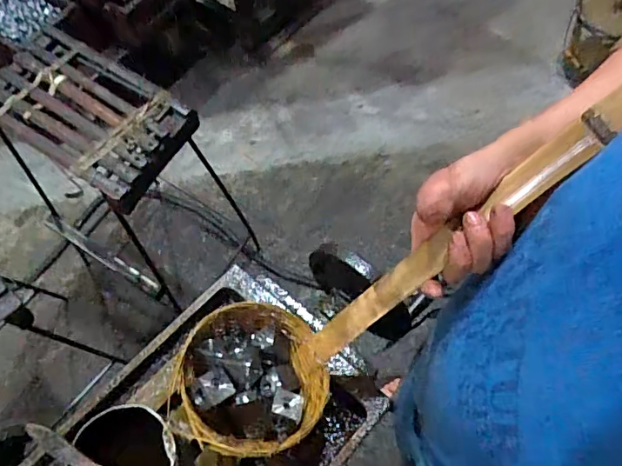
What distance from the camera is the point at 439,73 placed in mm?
1953

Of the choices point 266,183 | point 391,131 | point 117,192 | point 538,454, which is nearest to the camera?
point 538,454

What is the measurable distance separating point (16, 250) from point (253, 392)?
146.0 cm

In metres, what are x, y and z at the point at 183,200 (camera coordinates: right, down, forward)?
(-0.416, -0.104, 1.622)

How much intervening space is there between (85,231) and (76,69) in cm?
76.5

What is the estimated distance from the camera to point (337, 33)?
2.011 m

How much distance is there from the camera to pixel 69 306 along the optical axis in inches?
59.64

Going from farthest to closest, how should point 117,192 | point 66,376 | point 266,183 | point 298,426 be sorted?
point 266,183, point 66,376, point 117,192, point 298,426

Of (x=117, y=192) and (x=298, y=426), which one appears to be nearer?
(x=298, y=426)

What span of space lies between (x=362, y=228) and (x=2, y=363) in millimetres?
1111

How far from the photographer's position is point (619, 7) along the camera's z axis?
1.687 m

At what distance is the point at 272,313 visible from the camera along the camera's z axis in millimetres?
486

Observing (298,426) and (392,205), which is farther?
(392,205)

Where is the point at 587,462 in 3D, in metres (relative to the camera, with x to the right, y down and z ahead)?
(0.136, 0.113, 0.237)

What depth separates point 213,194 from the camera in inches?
64.26

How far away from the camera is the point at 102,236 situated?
5.348 ft

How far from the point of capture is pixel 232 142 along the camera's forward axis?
1.754m

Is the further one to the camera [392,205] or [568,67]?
[568,67]

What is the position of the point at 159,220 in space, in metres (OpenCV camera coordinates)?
(-0.478, -0.038, 1.558)

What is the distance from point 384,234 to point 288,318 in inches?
42.30

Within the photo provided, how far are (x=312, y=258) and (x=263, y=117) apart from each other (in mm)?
1281

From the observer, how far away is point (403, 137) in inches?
72.72

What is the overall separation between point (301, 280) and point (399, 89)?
0.866 metres
